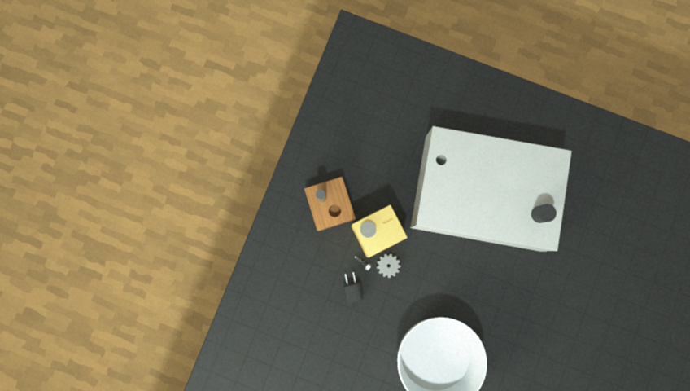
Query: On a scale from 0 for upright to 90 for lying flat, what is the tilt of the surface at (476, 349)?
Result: about 9°
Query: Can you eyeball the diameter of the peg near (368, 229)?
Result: about 1 inch
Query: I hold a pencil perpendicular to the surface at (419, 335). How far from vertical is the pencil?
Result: about 0°
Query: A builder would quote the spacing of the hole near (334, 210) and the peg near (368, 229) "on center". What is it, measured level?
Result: about 2 inches
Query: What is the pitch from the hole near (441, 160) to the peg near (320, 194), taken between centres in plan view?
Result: about 7 inches
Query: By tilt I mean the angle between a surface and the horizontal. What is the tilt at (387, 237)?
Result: about 0°
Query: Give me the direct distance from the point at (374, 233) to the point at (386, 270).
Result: about 4 inches
